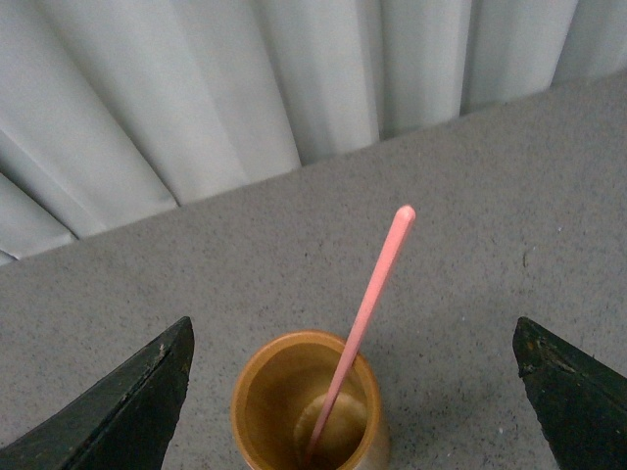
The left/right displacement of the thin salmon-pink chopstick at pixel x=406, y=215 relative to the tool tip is 30 mm right.
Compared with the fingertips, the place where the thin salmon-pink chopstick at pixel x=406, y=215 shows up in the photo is higher.
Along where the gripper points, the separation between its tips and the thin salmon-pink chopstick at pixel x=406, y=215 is 69 mm.
